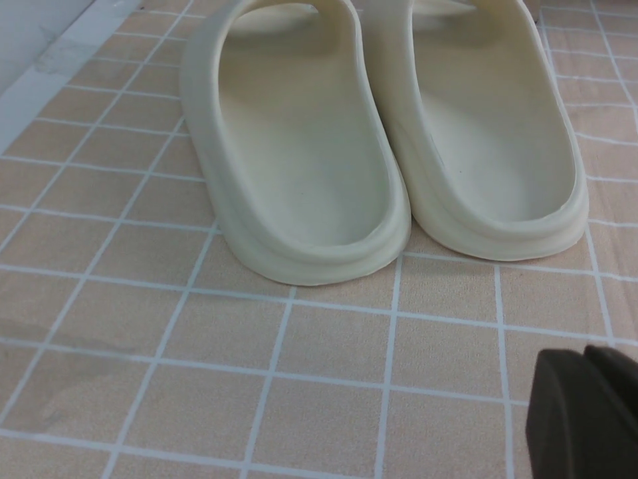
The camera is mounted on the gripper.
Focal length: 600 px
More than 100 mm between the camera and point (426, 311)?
Yes
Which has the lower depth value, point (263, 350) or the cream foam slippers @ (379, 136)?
Pretty sure it's point (263, 350).
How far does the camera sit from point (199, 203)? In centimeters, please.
About 32.7 cm.
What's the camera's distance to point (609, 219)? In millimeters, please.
About 318 mm.
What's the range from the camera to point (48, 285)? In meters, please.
The camera is 0.286 m from point (48, 285).
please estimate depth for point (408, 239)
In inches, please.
11.6 in from the camera.
